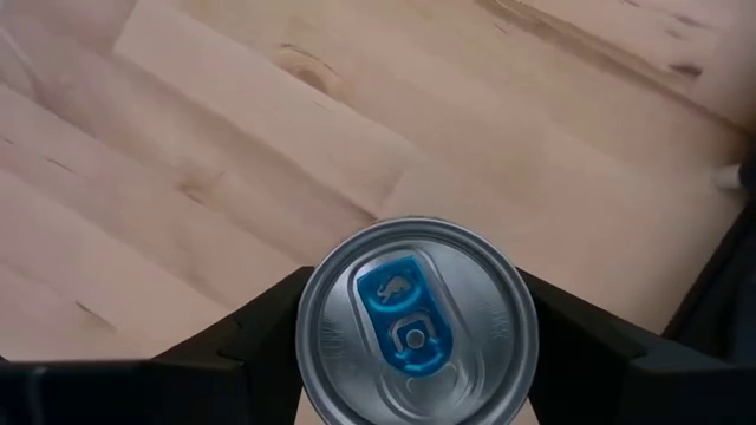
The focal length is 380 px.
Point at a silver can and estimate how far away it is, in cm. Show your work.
Pixel: (418, 322)
Edge pixels: (297, 322), (535, 319)
Apparent size = √((535 - 297)² + (322 - 319)²) = 238 px
Real size ≈ 5.1 cm
Depth = focal length × real size / apparent size = 380 × 5.1 / 238 = 8.1 cm
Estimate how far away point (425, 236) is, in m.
0.083
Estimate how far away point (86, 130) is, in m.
0.232
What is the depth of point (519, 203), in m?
0.205
